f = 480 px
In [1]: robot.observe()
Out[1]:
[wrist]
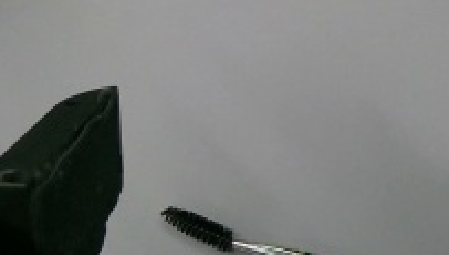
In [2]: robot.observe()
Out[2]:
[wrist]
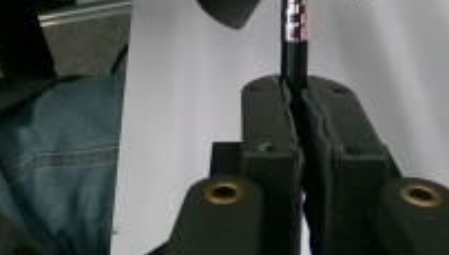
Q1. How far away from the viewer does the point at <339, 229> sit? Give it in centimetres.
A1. About 7.5 cm.

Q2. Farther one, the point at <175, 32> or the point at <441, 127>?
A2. The point at <175, 32>.

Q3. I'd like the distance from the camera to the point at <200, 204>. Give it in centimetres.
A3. About 6.8 cm.

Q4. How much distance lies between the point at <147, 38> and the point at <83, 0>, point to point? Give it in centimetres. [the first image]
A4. About 5.2 cm.

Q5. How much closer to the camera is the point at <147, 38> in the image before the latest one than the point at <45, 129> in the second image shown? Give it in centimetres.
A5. 15.5 cm.

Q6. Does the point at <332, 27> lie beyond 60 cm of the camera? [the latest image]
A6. No.

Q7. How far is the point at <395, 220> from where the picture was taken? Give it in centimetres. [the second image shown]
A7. About 6.4 cm.

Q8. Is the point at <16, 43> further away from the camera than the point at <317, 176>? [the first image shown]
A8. Yes.

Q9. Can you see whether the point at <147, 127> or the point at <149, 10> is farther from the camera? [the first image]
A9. The point at <149, 10>.

